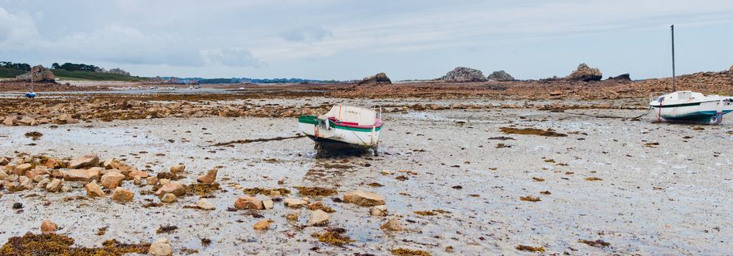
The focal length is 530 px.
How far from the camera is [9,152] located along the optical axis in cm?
1750

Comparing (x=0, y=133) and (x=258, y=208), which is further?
(x=0, y=133)

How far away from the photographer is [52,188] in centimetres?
1081

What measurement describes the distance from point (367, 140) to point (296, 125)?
451 inches

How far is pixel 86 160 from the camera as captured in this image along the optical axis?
13.0 m

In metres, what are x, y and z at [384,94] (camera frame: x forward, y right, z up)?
(71.50, 2.40, 4.53)

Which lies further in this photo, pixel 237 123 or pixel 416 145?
pixel 237 123

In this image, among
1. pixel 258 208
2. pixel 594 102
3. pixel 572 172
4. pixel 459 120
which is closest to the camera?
pixel 258 208

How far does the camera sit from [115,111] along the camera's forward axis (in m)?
36.3

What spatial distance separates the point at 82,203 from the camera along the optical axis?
9990 millimetres

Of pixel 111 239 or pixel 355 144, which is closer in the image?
pixel 111 239

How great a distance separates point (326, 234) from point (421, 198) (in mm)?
3560

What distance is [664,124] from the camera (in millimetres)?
28203

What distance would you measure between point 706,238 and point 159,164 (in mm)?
13752

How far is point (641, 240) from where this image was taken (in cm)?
874

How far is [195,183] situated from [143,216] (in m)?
3.08

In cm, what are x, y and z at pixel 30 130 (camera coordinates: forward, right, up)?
(2458, -1542, -13)

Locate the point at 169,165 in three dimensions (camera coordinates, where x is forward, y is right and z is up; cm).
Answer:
(1548, -573, -109)

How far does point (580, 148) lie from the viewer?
19.9 m

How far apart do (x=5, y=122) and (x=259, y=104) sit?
24441 millimetres

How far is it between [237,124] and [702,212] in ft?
74.7

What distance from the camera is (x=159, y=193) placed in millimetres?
10713

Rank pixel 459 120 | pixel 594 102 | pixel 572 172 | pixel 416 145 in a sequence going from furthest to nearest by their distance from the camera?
pixel 594 102 → pixel 459 120 → pixel 416 145 → pixel 572 172
